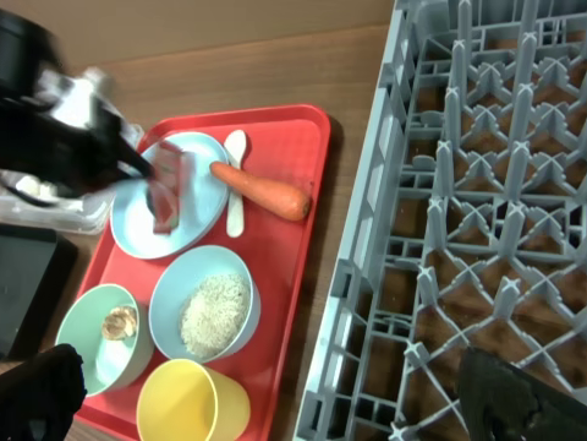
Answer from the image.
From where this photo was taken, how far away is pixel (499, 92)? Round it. 41cm, roughly.
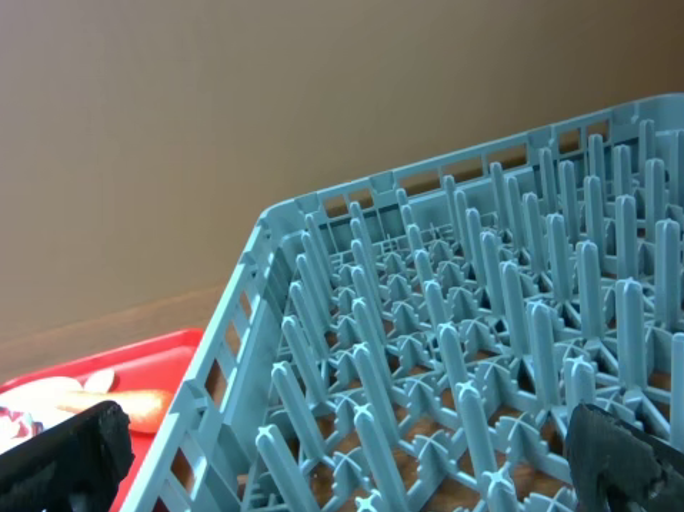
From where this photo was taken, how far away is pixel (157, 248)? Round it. 64cm, roughly.
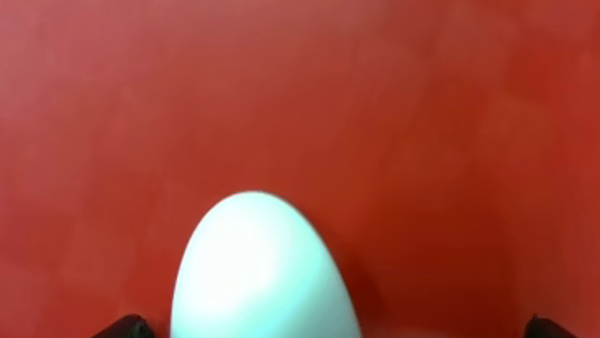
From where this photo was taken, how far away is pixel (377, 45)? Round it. 10cm, roughly.
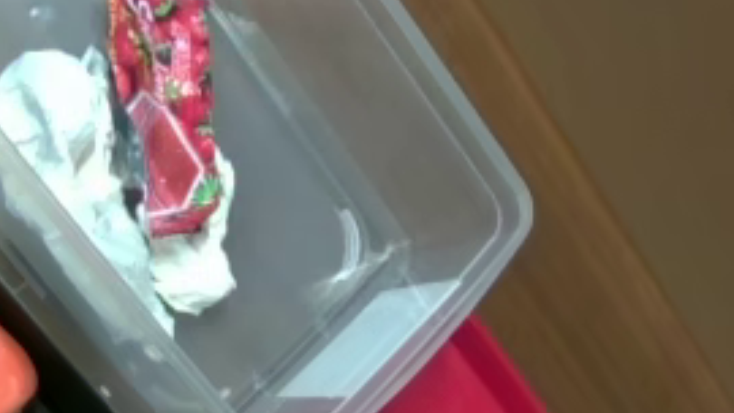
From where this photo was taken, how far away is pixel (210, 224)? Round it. 41cm, roughly.
